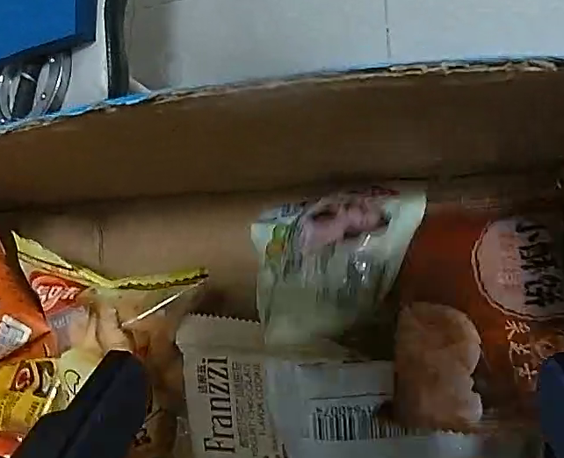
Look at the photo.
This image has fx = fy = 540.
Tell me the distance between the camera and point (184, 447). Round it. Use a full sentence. The scene depth at point (184, 447) is 19 centimeters.
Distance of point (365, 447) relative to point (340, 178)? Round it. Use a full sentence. The distance of point (340, 178) from point (365, 447) is about 9 centimeters.
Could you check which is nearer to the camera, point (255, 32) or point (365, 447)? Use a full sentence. Weighing point (255, 32) against point (365, 447) for camera distance, the nearer is point (365, 447).
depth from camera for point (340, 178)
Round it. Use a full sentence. The distance from the camera to point (340, 178) comes out to 19 centimeters.
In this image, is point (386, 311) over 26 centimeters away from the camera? no
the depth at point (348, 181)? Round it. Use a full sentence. The depth of point (348, 181) is 19 centimeters.
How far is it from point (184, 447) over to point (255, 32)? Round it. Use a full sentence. The direct distance between point (184, 447) and point (255, 32) works out to 95 centimeters.
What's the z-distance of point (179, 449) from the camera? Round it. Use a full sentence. Looking through the camera, point (179, 449) is about 19 centimeters away.
